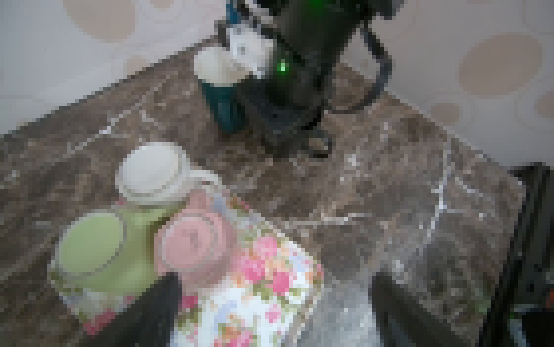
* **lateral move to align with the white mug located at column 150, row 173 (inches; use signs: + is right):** -5.8
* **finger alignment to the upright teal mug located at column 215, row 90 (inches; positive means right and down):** -3.2, -2.4
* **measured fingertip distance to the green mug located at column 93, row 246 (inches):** 7.0
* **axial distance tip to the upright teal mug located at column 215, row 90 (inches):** 8.8
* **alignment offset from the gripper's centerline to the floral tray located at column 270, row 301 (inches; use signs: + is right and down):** -0.2, +6.5
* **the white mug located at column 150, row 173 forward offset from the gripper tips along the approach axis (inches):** 5.5
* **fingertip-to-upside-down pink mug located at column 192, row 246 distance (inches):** 4.2
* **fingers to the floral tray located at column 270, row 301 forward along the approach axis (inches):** 3.6
